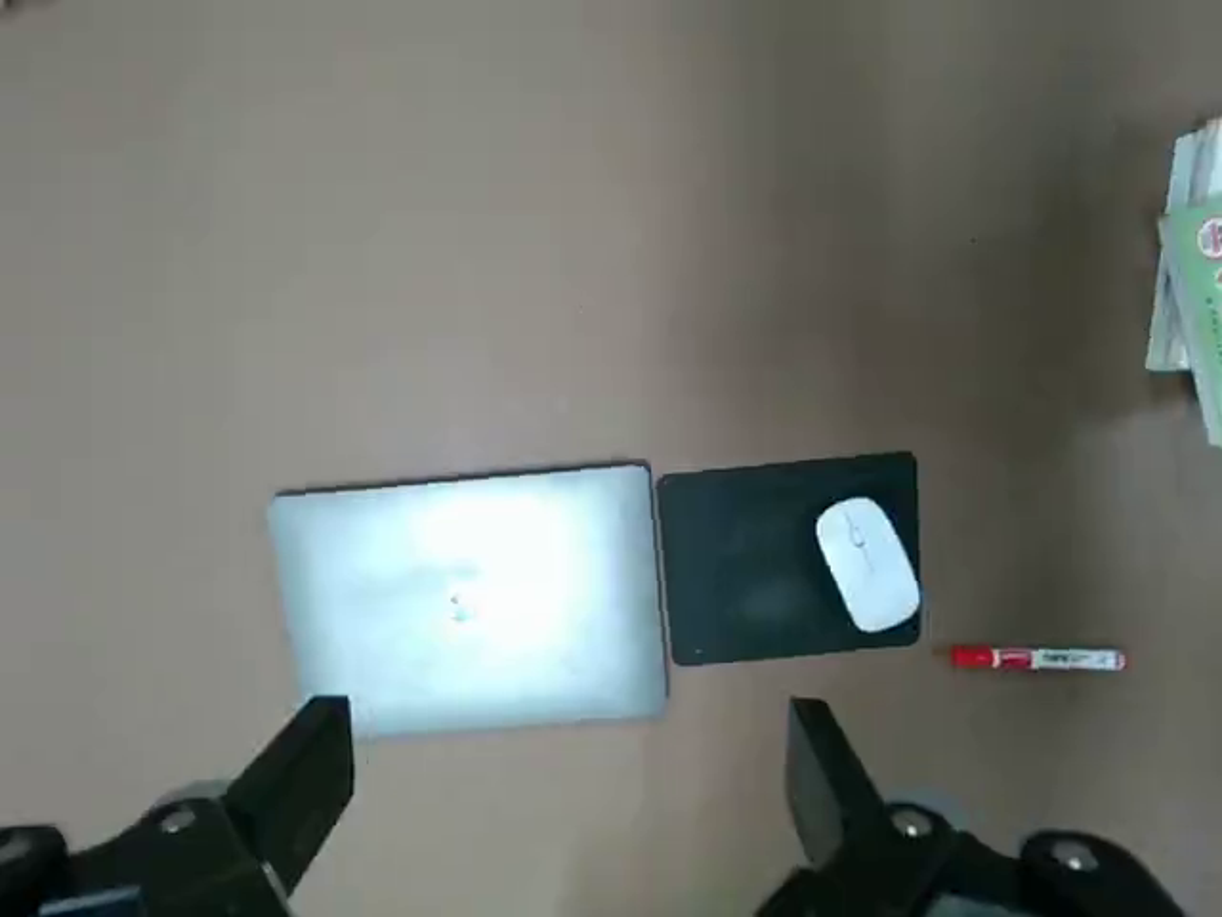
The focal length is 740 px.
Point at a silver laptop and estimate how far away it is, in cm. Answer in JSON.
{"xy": [485, 602], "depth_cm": 59.9}
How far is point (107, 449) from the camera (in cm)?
58.7
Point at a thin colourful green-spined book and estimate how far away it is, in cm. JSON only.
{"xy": [1190, 230], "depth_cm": 53.6}
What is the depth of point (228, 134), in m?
0.547
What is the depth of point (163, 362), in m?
0.575
